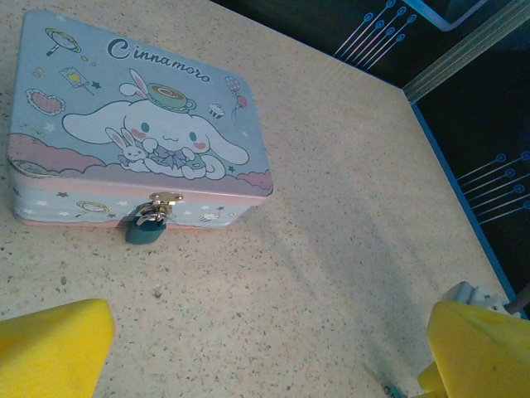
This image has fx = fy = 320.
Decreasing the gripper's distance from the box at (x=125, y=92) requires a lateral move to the left.
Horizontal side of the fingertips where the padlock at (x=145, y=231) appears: left
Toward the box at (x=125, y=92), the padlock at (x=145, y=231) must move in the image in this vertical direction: up.
